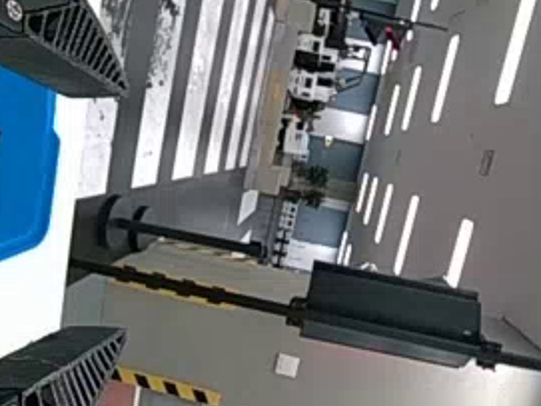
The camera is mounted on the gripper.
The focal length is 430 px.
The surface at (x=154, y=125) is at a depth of 112.4 inches.
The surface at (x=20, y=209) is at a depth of 17.6 inches.
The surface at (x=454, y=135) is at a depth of 215.9 inches.
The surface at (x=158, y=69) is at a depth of 106.6 inches.
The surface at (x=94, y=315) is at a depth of 99.5 inches.
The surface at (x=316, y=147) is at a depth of 431.3 inches.
